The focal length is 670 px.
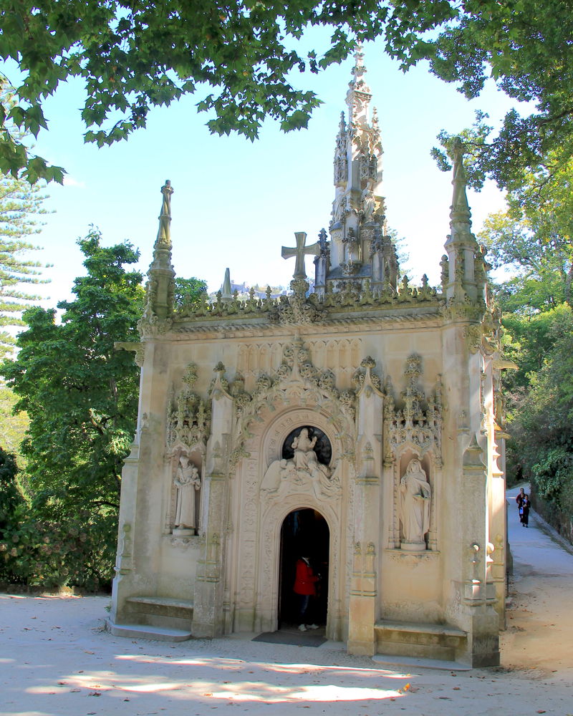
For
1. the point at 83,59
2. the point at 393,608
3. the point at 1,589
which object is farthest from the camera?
the point at 1,589

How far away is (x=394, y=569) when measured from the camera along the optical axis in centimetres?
1196

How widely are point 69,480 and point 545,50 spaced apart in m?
15.9

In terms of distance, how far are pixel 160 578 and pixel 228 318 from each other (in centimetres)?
549

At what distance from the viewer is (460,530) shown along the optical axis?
11.4 m

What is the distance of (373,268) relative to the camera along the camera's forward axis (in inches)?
806

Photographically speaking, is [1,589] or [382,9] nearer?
[382,9]

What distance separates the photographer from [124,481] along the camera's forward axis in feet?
45.2

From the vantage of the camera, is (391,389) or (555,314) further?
(555,314)

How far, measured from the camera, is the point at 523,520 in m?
29.8

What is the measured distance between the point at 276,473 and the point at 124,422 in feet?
25.8

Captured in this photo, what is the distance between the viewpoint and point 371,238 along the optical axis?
21.0 m

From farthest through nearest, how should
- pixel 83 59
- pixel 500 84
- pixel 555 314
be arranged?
1. pixel 555 314
2. pixel 500 84
3. pixel 83 59

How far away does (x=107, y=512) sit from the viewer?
21.8 metres

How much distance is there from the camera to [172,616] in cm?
1305

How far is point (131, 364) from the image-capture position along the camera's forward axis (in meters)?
19.7

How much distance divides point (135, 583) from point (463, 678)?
661 centimetres

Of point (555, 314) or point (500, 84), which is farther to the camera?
point (555, 314)

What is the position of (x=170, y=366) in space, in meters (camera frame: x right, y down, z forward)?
(-2.47, 0.19, 14.23)

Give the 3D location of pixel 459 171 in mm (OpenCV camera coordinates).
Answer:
(3311, -3572, 12766)

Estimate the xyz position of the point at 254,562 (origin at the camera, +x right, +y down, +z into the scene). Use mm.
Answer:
(-628, 4032, 13148)

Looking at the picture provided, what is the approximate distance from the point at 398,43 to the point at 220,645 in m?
10.4

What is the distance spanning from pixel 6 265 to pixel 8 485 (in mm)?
14916
